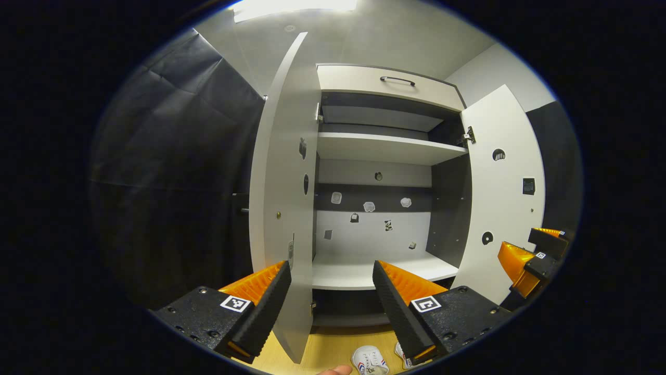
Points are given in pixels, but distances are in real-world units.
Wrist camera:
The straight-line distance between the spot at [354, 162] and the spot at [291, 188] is 46.5 cm.
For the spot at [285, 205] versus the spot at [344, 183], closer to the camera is the spot at [285, 205].
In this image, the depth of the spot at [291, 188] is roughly 20.7 cm.
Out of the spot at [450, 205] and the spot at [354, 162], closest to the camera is the spot at [450, 205].
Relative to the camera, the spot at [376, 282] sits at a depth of 12.0 cm.
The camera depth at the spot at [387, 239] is 61.3 cm.
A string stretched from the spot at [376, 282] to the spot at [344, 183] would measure 52.8 cm.
